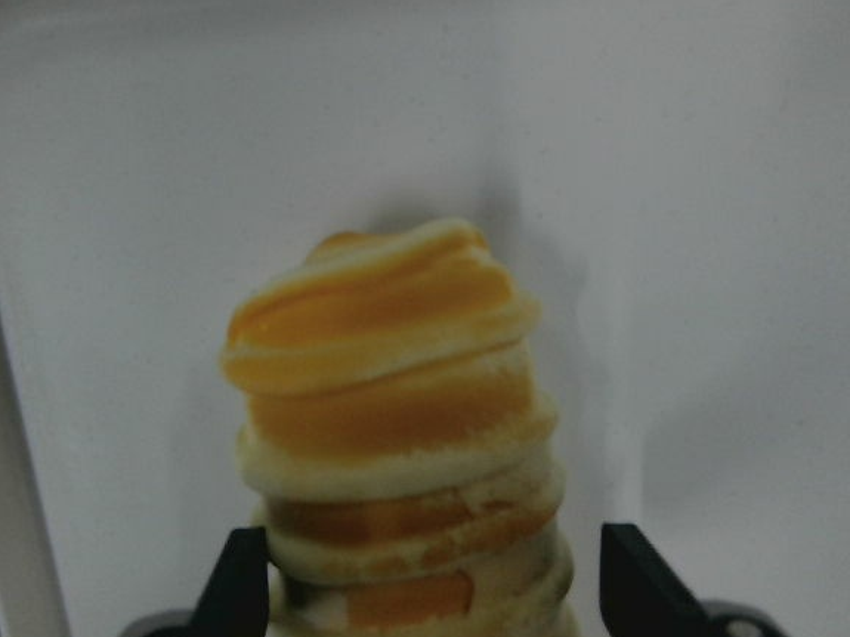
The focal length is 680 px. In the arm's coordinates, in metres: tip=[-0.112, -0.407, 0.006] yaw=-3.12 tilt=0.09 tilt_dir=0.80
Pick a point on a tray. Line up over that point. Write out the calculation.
Tray: at (138, 127)
Where the gripper would land: (432, 556)
Error right in the image ≈ -0.065 m
Error up in the image ≈ 0.099 m
Image right, in the arm's axes = (cos(yaw), sin(yaw)) = (cos(-3.12), sin(-3.12)) = (-1.000, -0.022)
Image up, in the arm's axes = (-sin(yaw), cos(yaw)) = (0.022, -1.000)
Move = error right × image right + error up × image up = -0.065 × (-1.000, -0.022) + 0.099 × (0.022, -1.000) = (0.067, -0.098) m
Goal = tip + move = (-0.112, -0.407) + (0.067, -0.098) = (-0.045, -0.505) m
Length of the move = √(0.067² + (-0.098)²) = 0.119 m
Lined up to begin with (within 0.02 m)? 0.119 ≥ 0.02, so no
